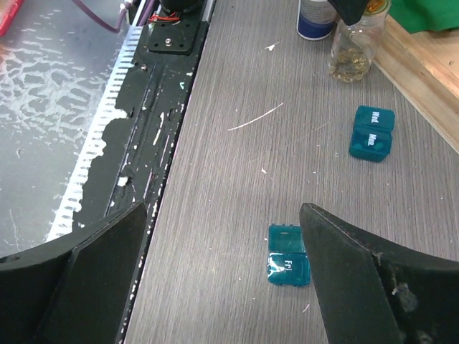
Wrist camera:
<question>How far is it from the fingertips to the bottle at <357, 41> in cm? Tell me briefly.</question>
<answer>About 27.0 centimeters straight-line.</answer>
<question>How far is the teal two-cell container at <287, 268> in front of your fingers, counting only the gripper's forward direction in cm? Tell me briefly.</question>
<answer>2.1 centimeters from the fingertips.</answer>
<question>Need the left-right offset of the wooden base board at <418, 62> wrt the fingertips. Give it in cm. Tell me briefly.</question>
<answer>20.9 centimeters right, approximately.</answer>
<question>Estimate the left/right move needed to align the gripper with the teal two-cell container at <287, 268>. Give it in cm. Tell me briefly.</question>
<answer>Approximately 6.1 centimeters right.</answer>
